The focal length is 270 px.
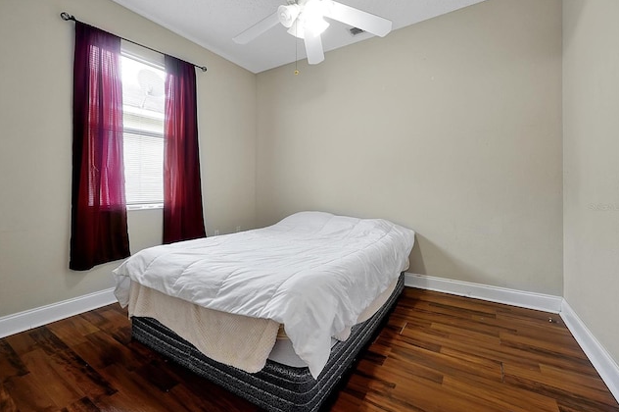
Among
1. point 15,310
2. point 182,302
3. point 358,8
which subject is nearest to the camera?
point 182,302

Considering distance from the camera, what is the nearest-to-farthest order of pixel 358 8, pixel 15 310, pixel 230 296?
pixel 230 296, pixel 15 310, pixel 358 8

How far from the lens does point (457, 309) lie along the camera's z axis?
2254mm

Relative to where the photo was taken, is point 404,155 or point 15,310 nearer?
point 15,310

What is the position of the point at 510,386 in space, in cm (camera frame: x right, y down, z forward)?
(103, 92, 136)

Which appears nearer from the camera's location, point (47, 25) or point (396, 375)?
point (396, 375)

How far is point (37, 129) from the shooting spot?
1974mm

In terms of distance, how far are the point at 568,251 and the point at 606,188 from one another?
81cm

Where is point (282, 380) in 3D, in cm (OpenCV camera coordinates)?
(-12, 75, 114)

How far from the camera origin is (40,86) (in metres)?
1.98

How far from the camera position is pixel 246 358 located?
1.17 m

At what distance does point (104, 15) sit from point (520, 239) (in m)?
4.08

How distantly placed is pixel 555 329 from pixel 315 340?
1.98 metres

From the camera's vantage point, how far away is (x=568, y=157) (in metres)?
2.03

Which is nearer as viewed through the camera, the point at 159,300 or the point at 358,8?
the point at 159,300

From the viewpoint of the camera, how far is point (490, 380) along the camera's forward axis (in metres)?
1.41

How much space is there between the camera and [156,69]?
8.95 ft

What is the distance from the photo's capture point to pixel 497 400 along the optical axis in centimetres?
127

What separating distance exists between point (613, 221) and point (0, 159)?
374 cm

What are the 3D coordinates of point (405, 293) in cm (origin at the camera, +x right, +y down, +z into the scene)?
(95, 86, 261)

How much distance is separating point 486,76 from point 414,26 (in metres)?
0.89

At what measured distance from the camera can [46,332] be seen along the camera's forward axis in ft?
6.20

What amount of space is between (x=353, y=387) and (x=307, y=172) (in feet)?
8.25
